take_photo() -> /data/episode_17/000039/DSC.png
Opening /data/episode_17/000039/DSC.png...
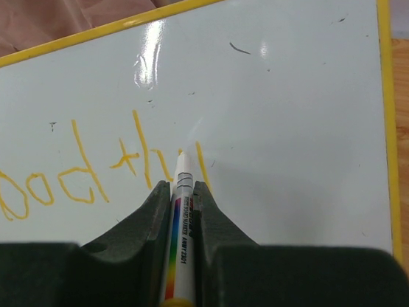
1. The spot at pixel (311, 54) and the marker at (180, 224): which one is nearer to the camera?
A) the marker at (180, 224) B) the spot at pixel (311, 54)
A
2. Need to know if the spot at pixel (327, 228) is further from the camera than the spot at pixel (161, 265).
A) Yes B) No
A
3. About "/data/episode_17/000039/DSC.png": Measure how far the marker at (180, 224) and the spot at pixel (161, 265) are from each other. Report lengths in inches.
0.7 in.
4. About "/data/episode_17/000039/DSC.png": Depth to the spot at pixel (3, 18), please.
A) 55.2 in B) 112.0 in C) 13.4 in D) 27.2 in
C
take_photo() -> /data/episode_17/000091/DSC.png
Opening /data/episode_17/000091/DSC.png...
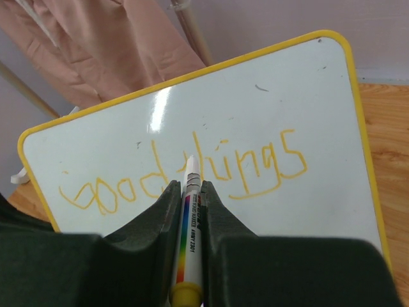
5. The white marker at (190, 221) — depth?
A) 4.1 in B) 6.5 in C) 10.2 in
A
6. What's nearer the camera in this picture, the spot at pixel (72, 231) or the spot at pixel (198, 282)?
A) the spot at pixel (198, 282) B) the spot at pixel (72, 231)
A
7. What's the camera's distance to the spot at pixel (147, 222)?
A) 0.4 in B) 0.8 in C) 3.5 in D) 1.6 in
C
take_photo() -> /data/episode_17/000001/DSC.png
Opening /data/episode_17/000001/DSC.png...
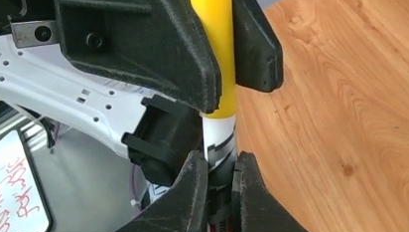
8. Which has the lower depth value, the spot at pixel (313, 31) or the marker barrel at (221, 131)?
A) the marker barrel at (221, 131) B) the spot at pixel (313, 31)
A
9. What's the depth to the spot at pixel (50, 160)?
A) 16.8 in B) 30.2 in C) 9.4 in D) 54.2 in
B
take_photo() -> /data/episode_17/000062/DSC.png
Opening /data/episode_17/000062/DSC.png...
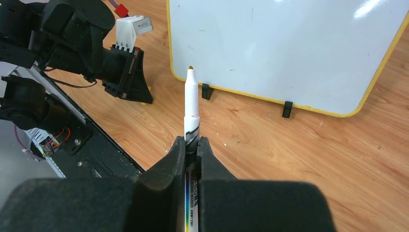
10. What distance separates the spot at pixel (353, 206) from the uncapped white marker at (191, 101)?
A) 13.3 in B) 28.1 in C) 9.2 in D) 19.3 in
A
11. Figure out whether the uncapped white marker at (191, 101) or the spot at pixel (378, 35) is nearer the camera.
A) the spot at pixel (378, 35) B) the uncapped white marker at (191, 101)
B
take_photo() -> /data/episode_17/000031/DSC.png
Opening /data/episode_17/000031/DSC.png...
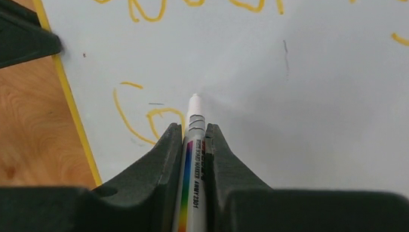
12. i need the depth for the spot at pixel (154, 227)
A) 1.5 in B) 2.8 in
B
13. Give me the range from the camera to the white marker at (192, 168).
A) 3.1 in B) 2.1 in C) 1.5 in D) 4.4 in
D
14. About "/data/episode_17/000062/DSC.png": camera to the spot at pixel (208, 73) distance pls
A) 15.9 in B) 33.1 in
A
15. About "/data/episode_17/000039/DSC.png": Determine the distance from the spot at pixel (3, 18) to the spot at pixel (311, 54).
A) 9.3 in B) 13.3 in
B
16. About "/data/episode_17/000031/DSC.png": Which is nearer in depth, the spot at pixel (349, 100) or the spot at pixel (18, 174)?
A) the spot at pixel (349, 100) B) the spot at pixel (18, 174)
A
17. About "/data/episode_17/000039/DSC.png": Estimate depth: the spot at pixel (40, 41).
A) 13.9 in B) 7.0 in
A
